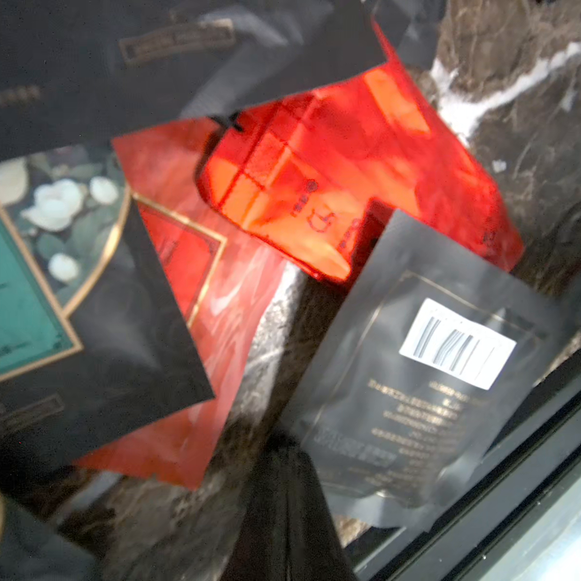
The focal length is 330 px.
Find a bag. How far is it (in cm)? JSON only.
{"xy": [346, 152], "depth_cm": 7.5}
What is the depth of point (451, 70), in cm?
9.9
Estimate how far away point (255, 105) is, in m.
0.063
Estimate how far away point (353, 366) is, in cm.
8.5
